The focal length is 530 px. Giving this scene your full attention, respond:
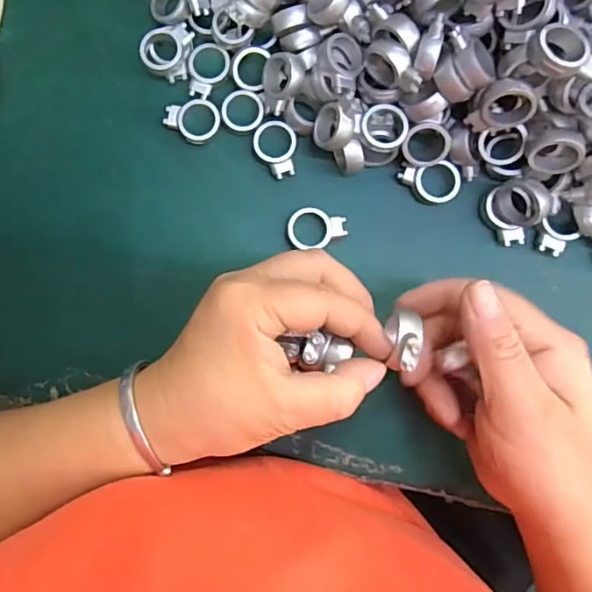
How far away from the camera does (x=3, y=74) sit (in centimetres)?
29.8

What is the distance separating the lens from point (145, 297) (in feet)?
1.02

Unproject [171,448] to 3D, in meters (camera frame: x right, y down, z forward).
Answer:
(-0.055, 0.064, 0.235)

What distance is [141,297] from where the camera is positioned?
0.31 metres

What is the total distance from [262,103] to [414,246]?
124mm

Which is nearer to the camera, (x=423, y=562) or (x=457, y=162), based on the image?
(x=423, y=562)

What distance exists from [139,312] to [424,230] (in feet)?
0.58

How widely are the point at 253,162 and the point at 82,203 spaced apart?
0.361 feet

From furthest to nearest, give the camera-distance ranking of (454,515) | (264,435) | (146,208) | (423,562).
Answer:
(454,515) > (146,208) > (423,562) > (264,435)

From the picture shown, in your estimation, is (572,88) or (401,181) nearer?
(572,88)

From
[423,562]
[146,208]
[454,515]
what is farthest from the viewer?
[454,515]

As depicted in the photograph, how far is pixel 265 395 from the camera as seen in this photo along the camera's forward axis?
0.23 meters

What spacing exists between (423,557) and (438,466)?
0.07m

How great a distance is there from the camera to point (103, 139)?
307 mm

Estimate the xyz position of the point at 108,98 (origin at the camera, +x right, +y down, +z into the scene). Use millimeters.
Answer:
(-119, -125, 305)

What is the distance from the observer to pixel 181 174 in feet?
1.01

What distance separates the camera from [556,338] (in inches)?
10.07

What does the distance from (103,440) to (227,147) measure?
17.5 cm

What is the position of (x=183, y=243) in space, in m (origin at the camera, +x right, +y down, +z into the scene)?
(-0.069, -0.033, 0.313)

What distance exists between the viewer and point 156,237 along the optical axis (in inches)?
12.24

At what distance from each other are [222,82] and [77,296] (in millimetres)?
159

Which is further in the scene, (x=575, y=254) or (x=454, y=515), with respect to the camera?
(x=454, y=515)

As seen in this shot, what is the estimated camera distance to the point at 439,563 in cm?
26.6
